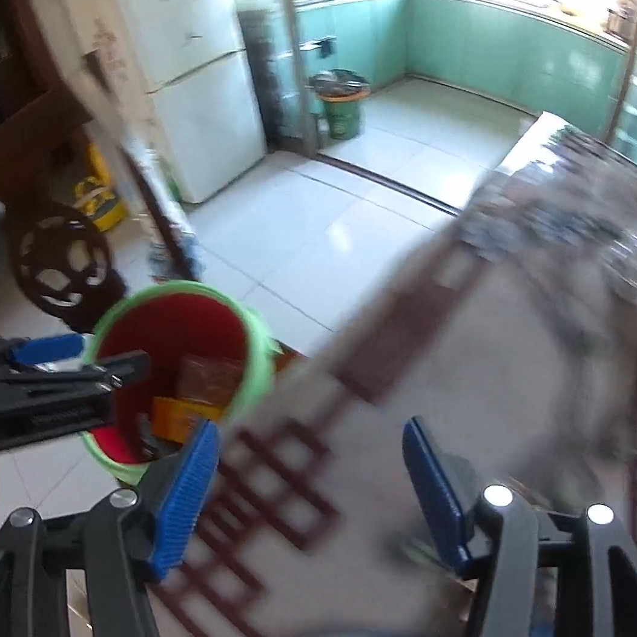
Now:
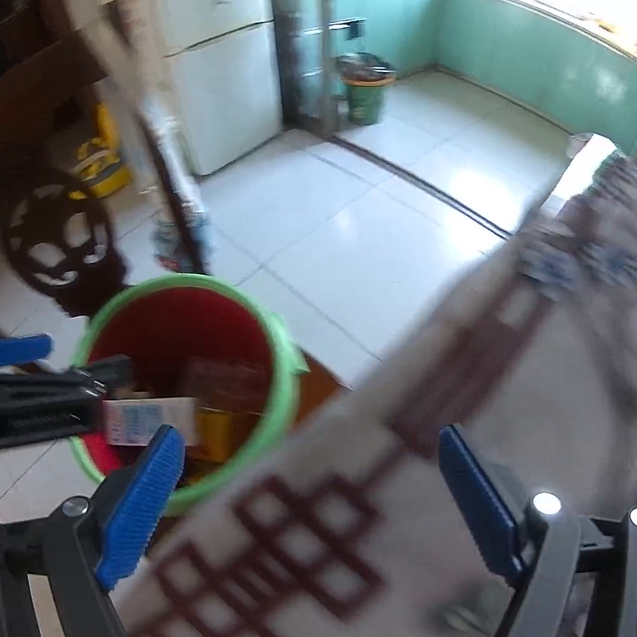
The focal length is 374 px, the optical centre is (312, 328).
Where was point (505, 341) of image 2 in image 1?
[445, 300]
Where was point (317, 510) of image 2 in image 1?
[277, 451]
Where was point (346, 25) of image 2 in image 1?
[317, 45]
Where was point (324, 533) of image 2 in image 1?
[284, 470]
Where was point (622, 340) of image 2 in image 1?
[567, 289]
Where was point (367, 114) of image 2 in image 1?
[348, 129]
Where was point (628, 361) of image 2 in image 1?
[576, 308]
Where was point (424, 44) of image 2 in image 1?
[396, 54]
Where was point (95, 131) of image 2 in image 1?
[90, 170]
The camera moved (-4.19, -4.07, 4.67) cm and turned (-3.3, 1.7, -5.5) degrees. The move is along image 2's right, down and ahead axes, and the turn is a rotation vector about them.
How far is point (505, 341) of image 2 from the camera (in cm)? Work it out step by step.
In image 1: (445, 300)
Lens distortion: too large to triangulate
Estimated depth ≈ 25.3 cm
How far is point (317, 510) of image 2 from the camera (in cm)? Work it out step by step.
In image 1: (277, 451)
Lens distortion: too large to triangulate
Estimated depth ≈ 20.4 cm
